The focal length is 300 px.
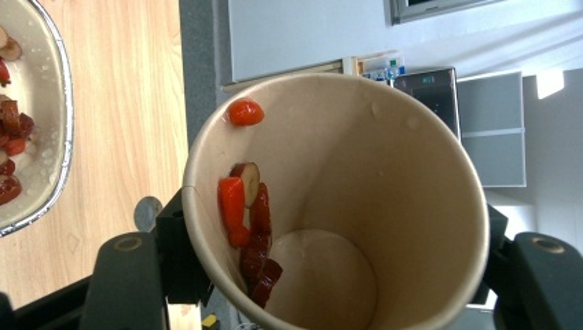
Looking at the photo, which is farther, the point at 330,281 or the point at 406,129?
the point at 330,281

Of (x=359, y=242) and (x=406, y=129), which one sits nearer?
(x=406, y=129)

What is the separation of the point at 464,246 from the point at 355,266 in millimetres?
74

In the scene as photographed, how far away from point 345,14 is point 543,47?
0.951m

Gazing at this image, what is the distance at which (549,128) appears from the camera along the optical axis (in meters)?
2.176

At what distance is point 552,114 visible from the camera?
7.093 feet

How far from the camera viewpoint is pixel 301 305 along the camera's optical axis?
4.80 inches

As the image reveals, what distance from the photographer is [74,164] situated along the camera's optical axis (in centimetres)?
30.9

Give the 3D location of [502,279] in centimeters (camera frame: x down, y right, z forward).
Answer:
(2.6, 4.9, 6.8)

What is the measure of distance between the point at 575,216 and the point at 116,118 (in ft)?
9.501

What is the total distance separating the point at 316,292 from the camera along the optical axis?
12.8 centimetres

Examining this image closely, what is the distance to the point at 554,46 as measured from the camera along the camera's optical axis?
139.9cm

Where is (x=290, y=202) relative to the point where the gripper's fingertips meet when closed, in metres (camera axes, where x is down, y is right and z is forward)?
(0.011, -0.009, 0.029)

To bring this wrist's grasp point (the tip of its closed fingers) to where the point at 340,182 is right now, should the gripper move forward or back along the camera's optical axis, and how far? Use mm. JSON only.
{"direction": "forward", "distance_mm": 21}

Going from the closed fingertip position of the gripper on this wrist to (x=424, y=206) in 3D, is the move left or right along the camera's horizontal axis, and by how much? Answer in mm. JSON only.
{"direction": "right", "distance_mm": 32}

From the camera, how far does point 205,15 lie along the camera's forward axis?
5.170 ft

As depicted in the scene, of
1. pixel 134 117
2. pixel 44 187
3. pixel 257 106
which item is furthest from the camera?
pixel 134 117

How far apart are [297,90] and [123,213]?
341 mm

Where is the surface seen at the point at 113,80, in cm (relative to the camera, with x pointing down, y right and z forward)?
(-10.2, -21.3, 35.8)

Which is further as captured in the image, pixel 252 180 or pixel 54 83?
pixel 54 83

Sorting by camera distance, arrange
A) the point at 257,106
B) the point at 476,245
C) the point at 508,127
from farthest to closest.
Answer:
the point at 508,127 > the point at 257,106 > the point at 476,245

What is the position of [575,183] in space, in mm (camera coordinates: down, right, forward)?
(133, 2031, 2116)

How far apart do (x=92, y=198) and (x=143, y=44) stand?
21.7 cm

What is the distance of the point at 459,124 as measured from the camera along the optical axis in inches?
63.52

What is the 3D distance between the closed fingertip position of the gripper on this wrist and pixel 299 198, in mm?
32

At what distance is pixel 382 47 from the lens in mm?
1347

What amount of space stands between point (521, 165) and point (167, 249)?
2230 mm
